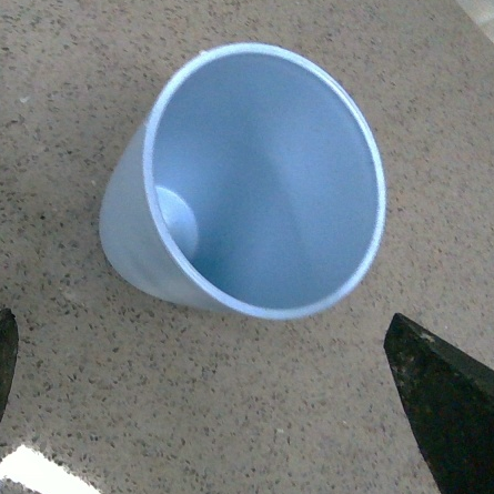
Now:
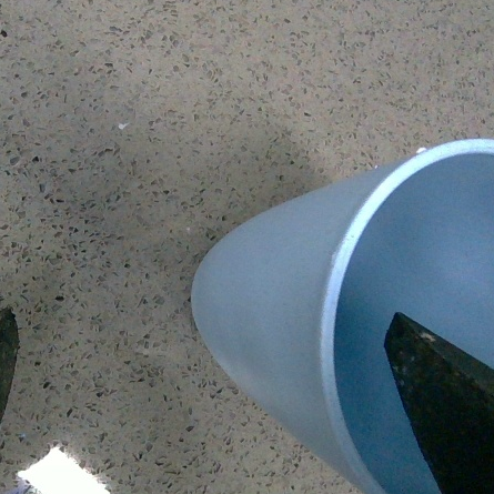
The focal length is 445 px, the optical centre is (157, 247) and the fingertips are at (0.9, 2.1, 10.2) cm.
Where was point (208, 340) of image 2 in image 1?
[121, 271]
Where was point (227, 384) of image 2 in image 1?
[143, 309]
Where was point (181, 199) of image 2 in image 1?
[84, 157]
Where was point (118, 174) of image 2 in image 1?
[25, 141]
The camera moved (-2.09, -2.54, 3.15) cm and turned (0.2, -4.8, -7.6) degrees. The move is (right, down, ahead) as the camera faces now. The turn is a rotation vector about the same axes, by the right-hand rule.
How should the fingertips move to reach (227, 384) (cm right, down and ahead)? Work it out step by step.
Match in image 1: (143, 309)
Lens distortion: small
Corrected for the turn = (143, 309) rotated by (-0.2, 4.8, 7.6) degrees = (172, 311)
Shift in y = 311 - 384 = -73 px
Pixels from centre = 311 - 247 = 64 px
Depth = (focal length * move down - pixels from centre * move ahead) / shift = (445 * (-2.54) - 64 * 3.15) / (-73) = (-1130.3 - 201.6) / (-73) = -1331.9 / (-73) = 18.2 cm
Right of the camera = (x - centre x) * depth / focal length = (227 - 157) * 18.2 / 445 = 2.9 cm
Down from the camera = (y - centre y) * depth / focal length = (384 - 247) * 18.2 / 445 = 5.6 cm
Offset = (right, down, depth) - fingertips = (2.9, 5.6, 18.2) - (0.9, 2.1, 10.2) = (2.0, 3.5, 8.0) cm
Between the fingers? no
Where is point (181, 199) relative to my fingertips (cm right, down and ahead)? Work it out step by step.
Match in image 1: (84, 157)
Lens distortion: small
Corrected for the turn = (84, 157) rotated by (-0.2, 4.8, 7.6) degrees = (134, 153)
Shift in x = 134 - 181 = -47 px
Pixels from centre = 134 - 157 = -23 px
Depth = (focal length * move right - pixels from centre * move ahead) / shift = (445 * (-2.09) - (-23) * 3.15) / (-47) = (-930.05 - (-72.45)) / (-47) = -857.6 / (-47) = 18.2 cm
Right of the camera = (x - centre x) * depth / focal length = (181 - 157) * 18.2 / 445 = 1.0 cm
Down from the camera = (y - centre y) * depth / focal length = (199 - 247) * 18.2 / 445 = -2.0 cm
Offset = (right, down, depth) - fingertips = (1.0, -2.0, 18.2) - (0.9, 2.1, 10.2) = (0.1, -4.1, 8.0) cm
Between the fingers? no
